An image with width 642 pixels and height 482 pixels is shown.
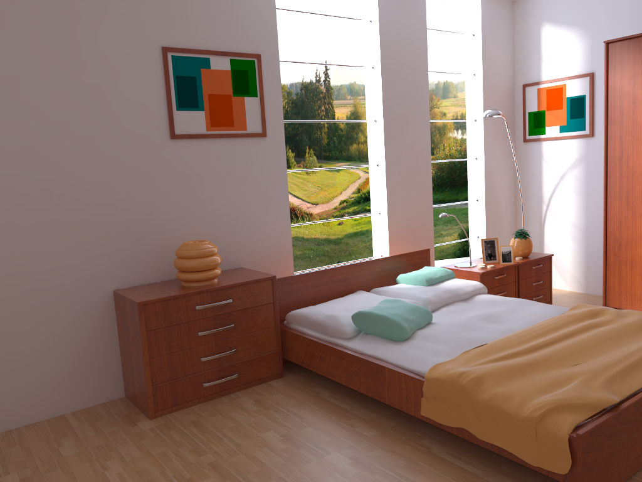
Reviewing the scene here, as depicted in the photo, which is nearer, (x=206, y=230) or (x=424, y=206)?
(x=206, y=230)

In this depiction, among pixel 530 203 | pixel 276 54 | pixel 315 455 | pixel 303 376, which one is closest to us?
pixel 315 455

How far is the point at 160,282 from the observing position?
3.25 m

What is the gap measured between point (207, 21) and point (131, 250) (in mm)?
1426

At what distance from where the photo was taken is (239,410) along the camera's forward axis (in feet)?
9.50

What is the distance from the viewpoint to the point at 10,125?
2739 millimetres

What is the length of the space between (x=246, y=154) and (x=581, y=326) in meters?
2.16

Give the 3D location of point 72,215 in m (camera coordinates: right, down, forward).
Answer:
(-1.31, -0.13, 2.94)

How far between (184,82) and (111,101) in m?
0.44

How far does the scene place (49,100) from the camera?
2833 mm

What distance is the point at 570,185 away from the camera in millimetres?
4806

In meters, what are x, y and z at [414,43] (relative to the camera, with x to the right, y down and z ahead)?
(0.72, -1.53, 4.32)

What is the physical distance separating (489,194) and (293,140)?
7.40 ft

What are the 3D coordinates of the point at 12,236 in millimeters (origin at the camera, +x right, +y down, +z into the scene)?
(-1542, -20, 2781)

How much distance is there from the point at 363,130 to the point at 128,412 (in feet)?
14.6

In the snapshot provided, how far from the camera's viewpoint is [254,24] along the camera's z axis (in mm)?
3492

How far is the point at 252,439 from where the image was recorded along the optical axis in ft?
8.46

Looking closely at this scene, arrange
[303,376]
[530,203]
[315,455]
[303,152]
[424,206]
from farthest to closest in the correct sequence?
[303,152] → [530,203] → [424,206] → [303,376] → [315,455]

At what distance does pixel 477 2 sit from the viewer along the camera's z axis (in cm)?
478

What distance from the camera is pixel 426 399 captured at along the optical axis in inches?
95.4

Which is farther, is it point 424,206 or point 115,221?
point 424,206

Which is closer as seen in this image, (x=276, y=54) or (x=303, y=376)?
(x=303, y=376)

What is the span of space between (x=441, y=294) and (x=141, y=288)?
182 centimetres
